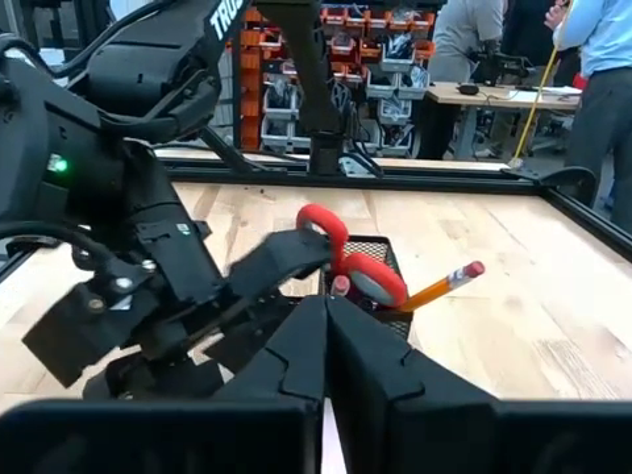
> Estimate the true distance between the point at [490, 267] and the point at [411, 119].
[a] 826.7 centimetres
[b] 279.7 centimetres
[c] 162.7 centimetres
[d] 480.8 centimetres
[c]
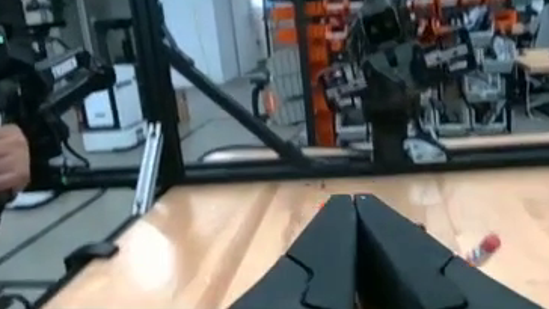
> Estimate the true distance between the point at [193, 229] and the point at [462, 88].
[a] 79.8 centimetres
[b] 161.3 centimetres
[b]
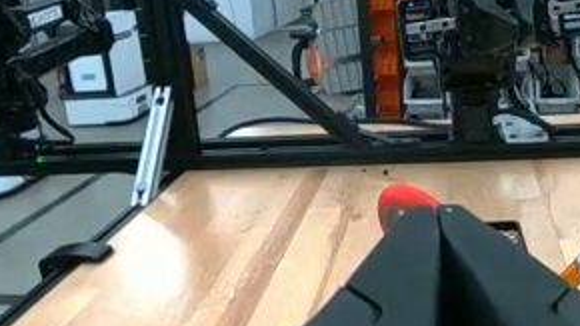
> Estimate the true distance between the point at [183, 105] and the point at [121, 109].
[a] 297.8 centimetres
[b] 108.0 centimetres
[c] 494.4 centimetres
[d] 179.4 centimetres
[a]
